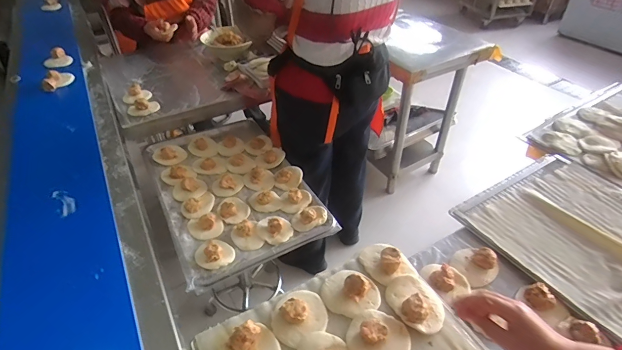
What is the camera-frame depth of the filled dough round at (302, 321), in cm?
60.1
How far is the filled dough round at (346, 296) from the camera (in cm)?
62.9
